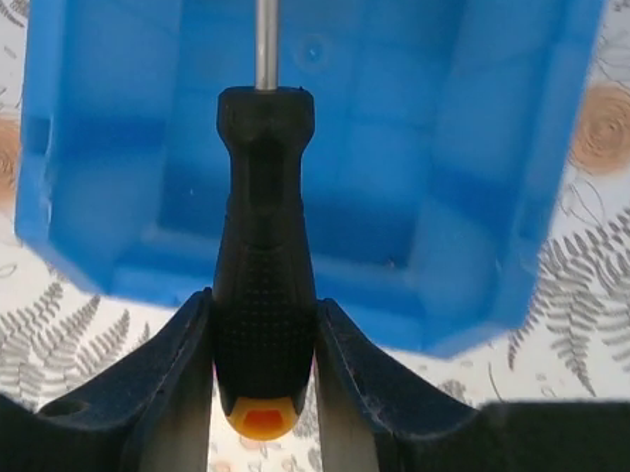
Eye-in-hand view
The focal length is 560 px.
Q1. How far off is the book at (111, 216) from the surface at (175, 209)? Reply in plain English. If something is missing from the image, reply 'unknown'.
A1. unknown

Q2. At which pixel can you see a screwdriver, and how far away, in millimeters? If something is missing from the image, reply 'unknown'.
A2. (266, 240), 123 millimeters

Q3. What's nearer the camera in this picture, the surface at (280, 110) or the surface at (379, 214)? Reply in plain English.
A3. The closer one is the surface at (280, 110).

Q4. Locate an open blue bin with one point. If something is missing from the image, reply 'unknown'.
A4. (454, 112)

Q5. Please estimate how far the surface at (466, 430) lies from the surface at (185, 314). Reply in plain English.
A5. I'd say 95 millimeters.

